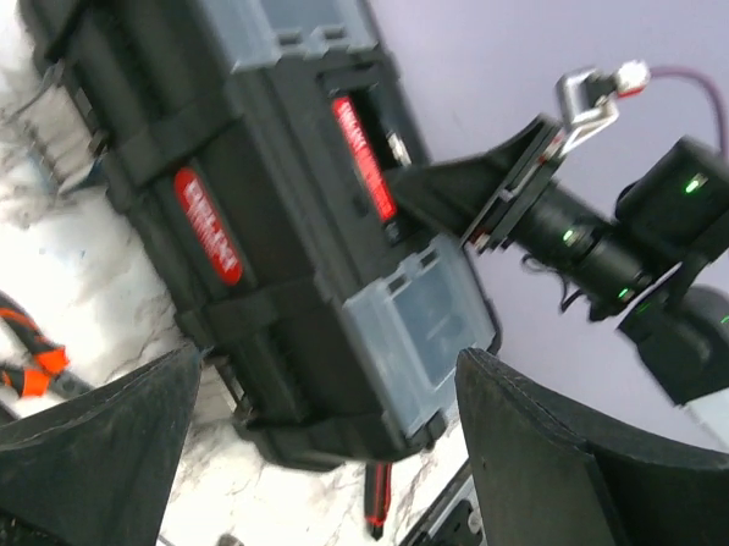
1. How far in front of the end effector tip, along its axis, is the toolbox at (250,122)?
around 16.7 centimetres
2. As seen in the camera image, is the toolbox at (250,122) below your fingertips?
no
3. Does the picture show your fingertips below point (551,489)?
no
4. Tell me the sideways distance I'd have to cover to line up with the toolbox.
left 4.9 centimetres
